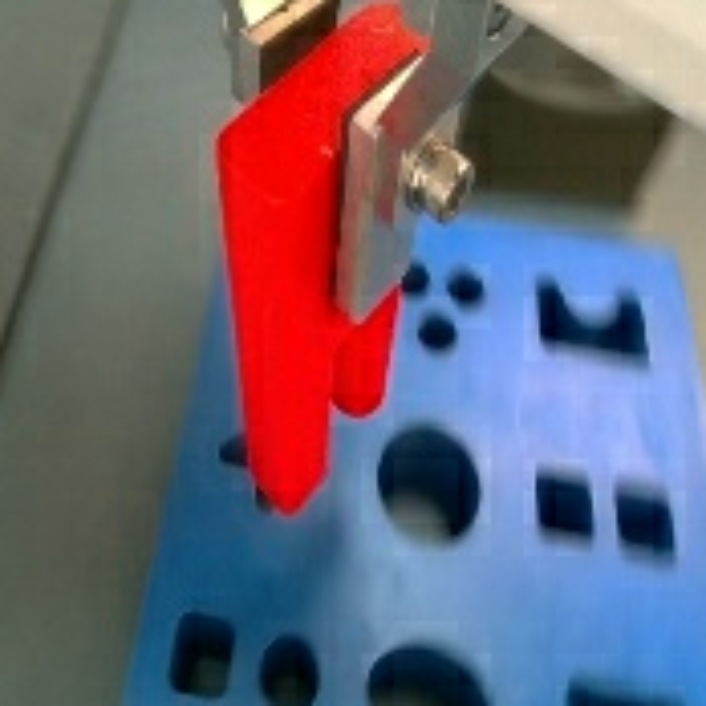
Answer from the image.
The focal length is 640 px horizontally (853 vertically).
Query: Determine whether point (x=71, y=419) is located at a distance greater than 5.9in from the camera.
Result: yes
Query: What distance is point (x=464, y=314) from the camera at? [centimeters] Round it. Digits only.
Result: 31
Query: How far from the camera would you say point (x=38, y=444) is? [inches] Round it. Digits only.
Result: 12
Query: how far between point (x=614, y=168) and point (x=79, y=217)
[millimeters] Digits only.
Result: 329
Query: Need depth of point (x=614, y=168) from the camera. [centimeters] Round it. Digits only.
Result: 40
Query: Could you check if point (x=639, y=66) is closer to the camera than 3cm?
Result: no
